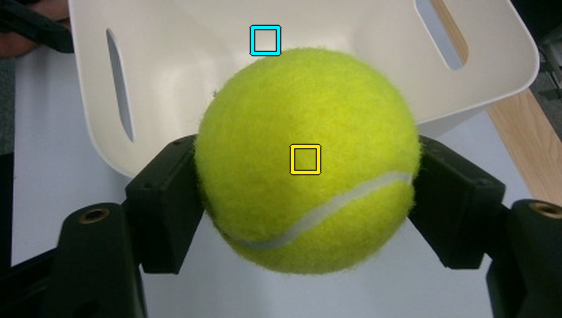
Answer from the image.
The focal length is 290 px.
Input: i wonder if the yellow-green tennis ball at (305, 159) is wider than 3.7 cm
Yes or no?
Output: Yes.
